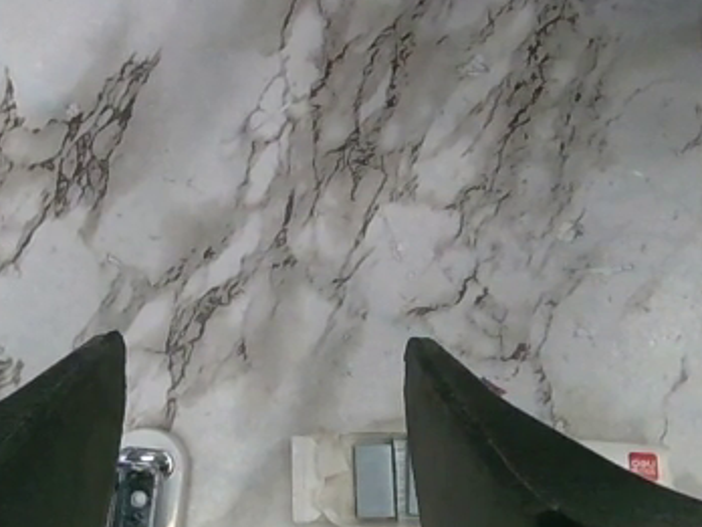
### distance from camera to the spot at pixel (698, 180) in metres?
0.286

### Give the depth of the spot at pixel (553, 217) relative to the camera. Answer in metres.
0.284

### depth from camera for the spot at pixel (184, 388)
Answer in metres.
0.274

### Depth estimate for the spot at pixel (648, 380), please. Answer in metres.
0.276

